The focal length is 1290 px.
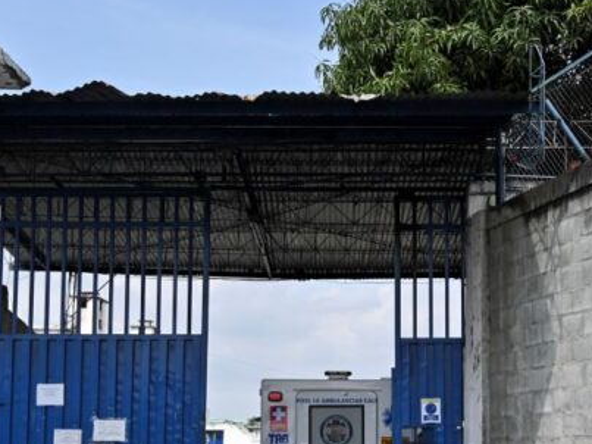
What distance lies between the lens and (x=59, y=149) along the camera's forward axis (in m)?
14.3

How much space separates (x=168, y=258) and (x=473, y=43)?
6.51m

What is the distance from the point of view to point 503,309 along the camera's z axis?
13.4 m

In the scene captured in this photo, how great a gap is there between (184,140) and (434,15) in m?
6.08

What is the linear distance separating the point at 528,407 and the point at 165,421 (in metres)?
4.20

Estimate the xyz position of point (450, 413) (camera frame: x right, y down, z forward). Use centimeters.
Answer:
(172, 214, 1440)

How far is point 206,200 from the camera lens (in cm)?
1497

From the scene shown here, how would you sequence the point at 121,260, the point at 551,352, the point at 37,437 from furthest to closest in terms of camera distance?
the point at 121,260 → the point at 37,437 → the point at 551,352

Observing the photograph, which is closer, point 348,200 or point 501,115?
point 501,115

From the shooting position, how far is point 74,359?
14548 mm

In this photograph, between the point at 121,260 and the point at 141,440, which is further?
the point at 121,260

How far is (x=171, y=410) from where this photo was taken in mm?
14465

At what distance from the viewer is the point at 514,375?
42.6 ft

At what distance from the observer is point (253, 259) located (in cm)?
2122

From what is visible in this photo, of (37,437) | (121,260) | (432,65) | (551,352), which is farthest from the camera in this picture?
(121,260)

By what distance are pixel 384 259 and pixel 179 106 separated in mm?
8766

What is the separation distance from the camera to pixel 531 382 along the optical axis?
41.1 ft

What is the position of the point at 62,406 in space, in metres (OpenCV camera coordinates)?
(-2.63, 2.08, 14.43)

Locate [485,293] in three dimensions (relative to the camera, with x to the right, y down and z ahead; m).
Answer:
(2.02, 0.76, 13.80)

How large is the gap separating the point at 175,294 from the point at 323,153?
2325mm

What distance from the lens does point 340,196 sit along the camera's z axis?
16.3 metres

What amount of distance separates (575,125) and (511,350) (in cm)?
249

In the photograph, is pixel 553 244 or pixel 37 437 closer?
pixel 553 244
